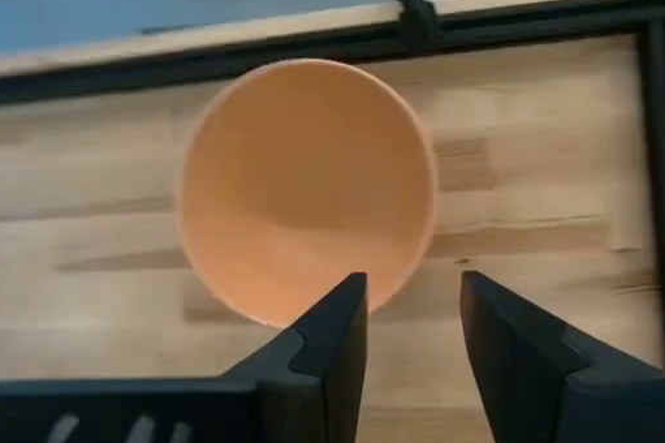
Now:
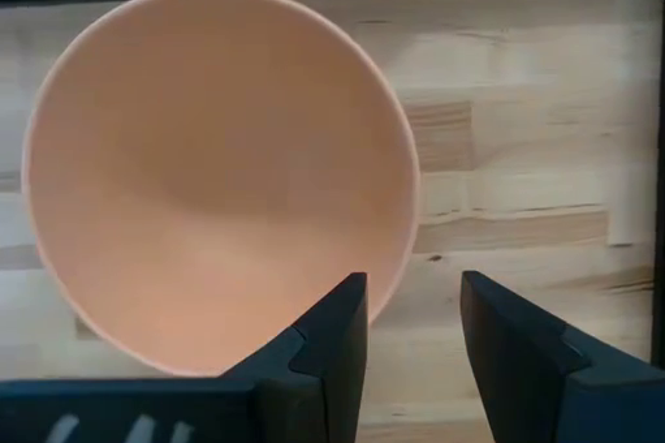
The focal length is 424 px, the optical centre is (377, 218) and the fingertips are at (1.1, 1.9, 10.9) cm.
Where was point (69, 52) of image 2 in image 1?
[208, 112]
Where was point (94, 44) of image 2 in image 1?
[226, 106]
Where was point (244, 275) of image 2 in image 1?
[314, 271]
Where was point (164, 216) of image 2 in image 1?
[268, 229]
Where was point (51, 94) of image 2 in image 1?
[196, 145]
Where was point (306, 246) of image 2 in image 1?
[360, 250]
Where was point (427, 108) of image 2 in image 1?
[451, 144]
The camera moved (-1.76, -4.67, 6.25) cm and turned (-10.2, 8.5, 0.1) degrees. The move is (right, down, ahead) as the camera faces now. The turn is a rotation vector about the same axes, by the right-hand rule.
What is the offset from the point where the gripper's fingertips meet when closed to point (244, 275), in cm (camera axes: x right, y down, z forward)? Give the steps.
Match in image 1: (314, 271)
Lens distortion: small
Without the rotation = (314, 271) rotated by (10.2, -8.5, -0.1) degrees = (248, 196)
Disparity in y = 196 - 275 = -79 px
Pixels from centre = 196 - 218 = -22 px
Depth = (focal length * move down - pixels from centre * move ahead) / disparity = (424 * (-4.67) - (-22) * 6.25) / (-79) = (-1980.08 - (-137.5)) / (-79) = -1842.58 / (-79) = 23.3 cm
Right of the camera = (x - centre x) * depth / focal length = (244 - 377) * 23.3 / 424 = -7.3 cm
Down from the camera = (y - centre y) * depth / focal length = (275 - 218) * 23.3 / 424 = 3.1 cm
Offset = (right, down, depth) - fingertips = (-7.3, 3.1, 23.3) - (1.1, 1.9, 10.9) = (-8.4, 1.2, 12.4) cm
If I closed now, would that point be between the fingertips? no
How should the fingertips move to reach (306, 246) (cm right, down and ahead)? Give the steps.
Match in image 1: (360, 250)
Lens distortion: small
Without the rotation = (360, 250) rotated by (10.2, -8.5, -0.1) degrees = (296, 174)
Disparity in y = 174 - 246 = -72 px
Pixels from centre = 174 - 218 = -44 px
Depth = (focal length * move down - pixels from centre * move ahead) / disparity = (424 * (-4.67) - (-44) * 6.25) / (-72) = (-1980.08 - (-275)) / (-72) = -1705.08 / (-72) = 23.7 cm
Right of the camera = (x - centre x) * depth / focal length = (306 - 377) * 23.7 / 424 = -4.0 cm
Down from the camera = (y - centre y) * depth / focal length = (246 - 218) * 23.7 / 424 = 1.6 cm
Offset = (right, down, depth) - fingertips = (-4.0, 1.6, 23.7) - (1.1, 1.9, 10.9) = (-5.1, -0.3, 12.8) cm
If I closed now, would that point be between the fingertips? no
